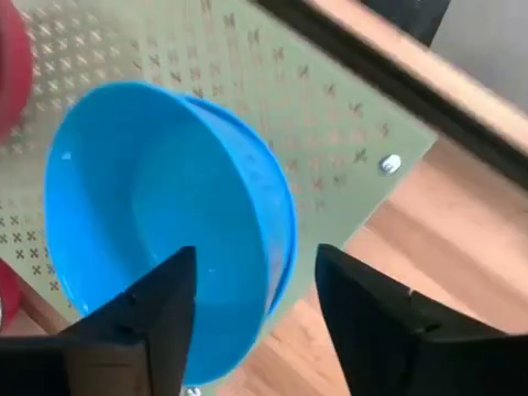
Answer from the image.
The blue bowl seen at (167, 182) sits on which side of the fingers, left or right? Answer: left
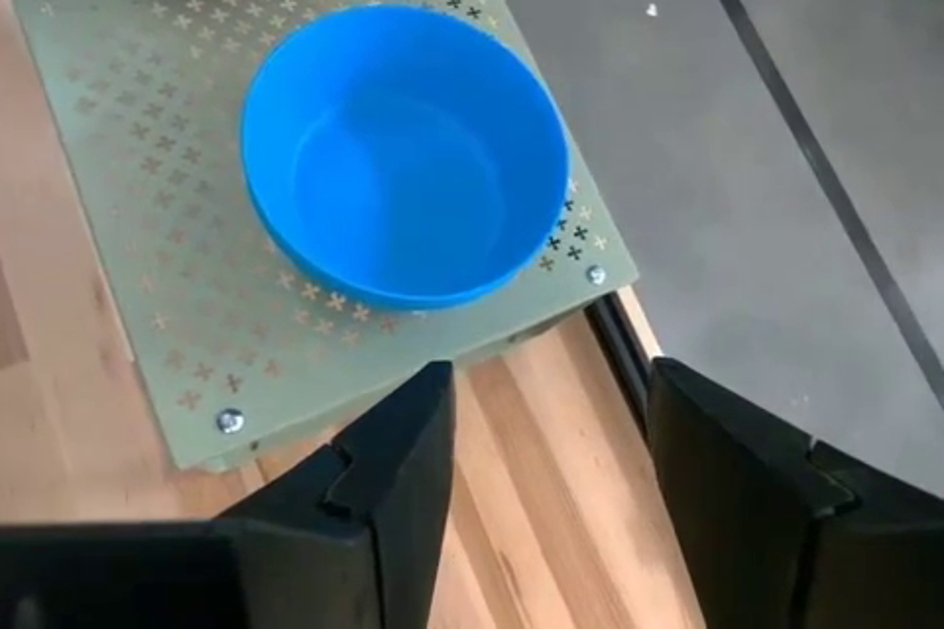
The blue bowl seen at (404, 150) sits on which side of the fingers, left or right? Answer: left
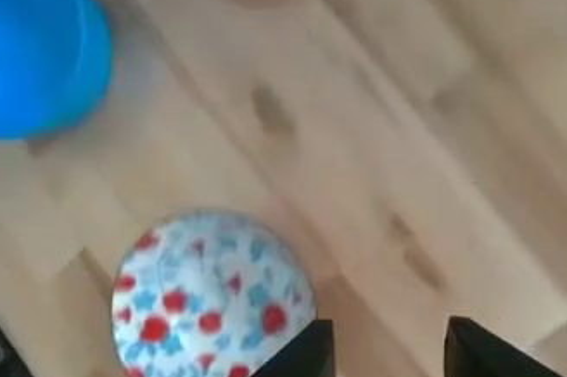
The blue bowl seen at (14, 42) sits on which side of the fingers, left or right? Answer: left
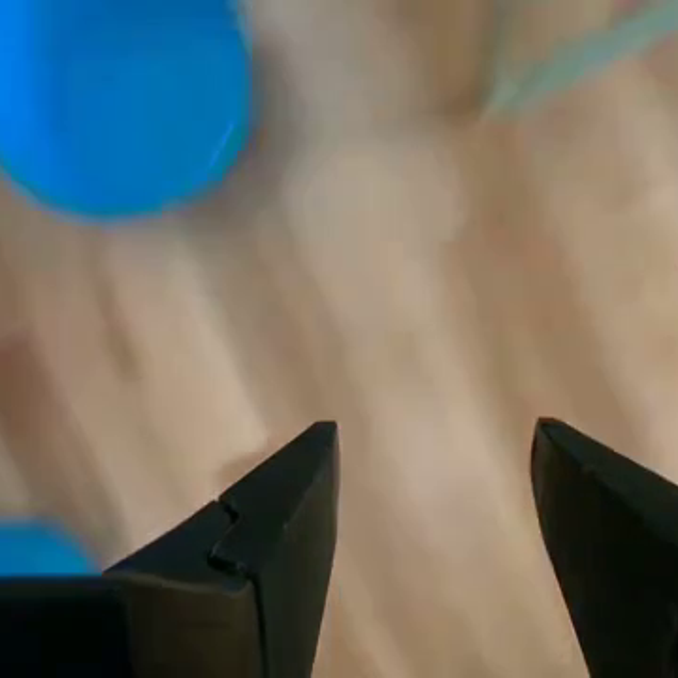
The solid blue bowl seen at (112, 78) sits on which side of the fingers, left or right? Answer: left
